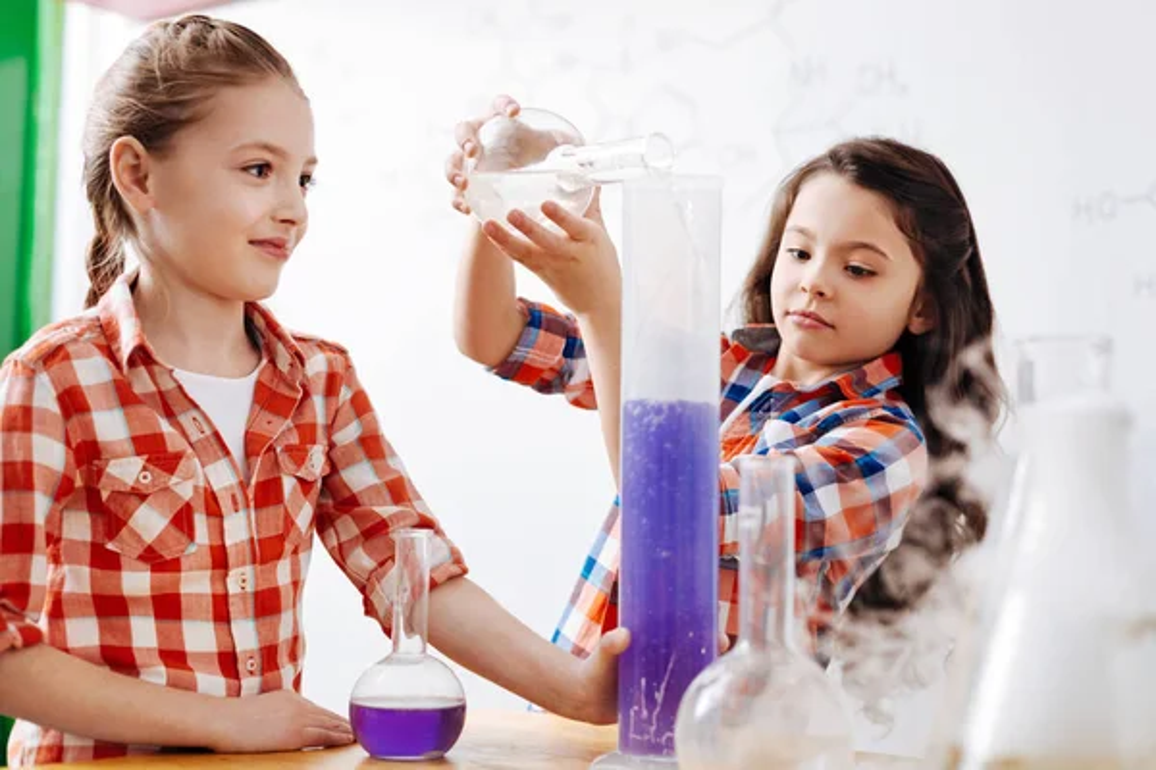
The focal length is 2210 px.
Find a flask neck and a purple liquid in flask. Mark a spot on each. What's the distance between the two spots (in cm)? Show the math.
Flask neck: pixel (767, 555), depth ≈ 124.5 cm
Purple liquid in flask: pixel (665, 566), depth ≈ 140.7 cm
Difference across the image ≈ 5.5 cm
Depth difference = 140.7 - 124.5 = 16.2 cm
Distance = √(difference across the image² + depth difference²) = √(5.5² + 16.2²) = 17.1 cm
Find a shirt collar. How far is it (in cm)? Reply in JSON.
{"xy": [135, 339], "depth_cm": 178.6}
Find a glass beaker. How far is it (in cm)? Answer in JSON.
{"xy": [409, 672], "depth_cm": 154.2}
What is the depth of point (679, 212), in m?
1.398
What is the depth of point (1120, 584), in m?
1.074
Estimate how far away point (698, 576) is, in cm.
140.9
